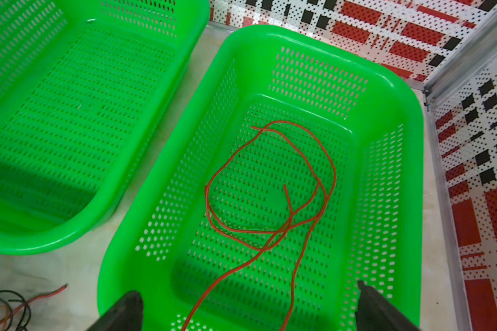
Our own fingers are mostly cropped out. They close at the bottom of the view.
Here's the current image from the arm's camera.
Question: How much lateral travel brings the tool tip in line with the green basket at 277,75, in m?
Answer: right: 0.044

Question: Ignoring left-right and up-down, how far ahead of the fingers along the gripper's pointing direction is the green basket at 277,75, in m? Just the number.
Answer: 0.336

